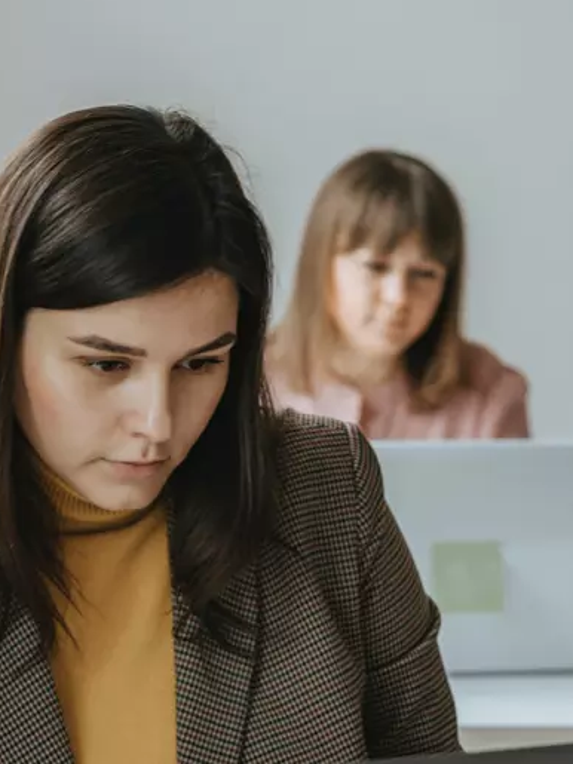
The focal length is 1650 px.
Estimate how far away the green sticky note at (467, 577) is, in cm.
218.4
